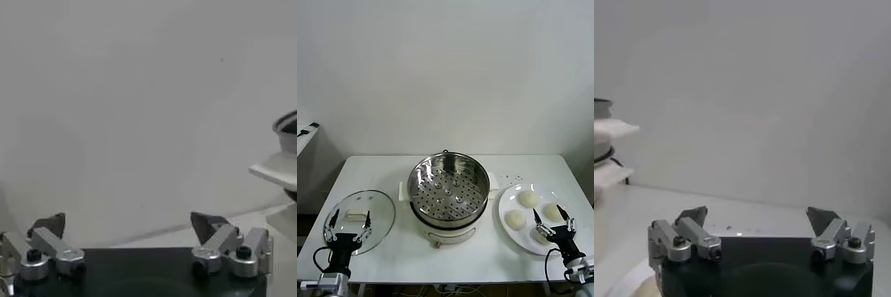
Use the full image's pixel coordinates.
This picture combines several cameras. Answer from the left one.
The distance between the camera and the point at 6,88 comes out to 25 in.
The distance between the camera and the point at 13,32 comes out to 25 in.
A string stretched from the point at 27,23 to the point at 182,57 would measure 13 in.
Looking through the camera, the point at 165,199 is about 27 in away.
